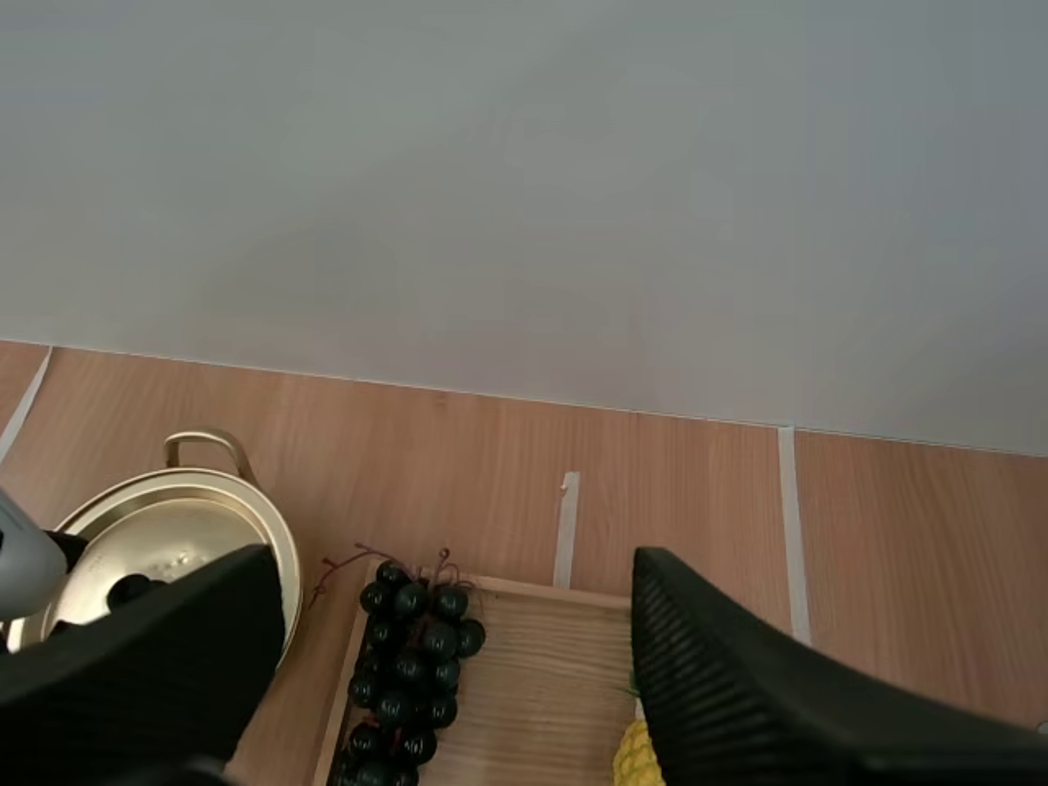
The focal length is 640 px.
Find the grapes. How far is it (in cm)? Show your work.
Location: (400, 682)
Edge pixels: (355, 663), (458, 681)
Apparent span = sqrt((458 - 355)^2 + (681 - 663)^2) = 105 px
Actual span: about 6.4 cm
Distance = focal length * actual span / apparent span = 640 * 6.4 / 105 = 39.0 cm
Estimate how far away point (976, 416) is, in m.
0.45
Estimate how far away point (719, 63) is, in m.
0.24
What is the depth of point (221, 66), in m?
0.28
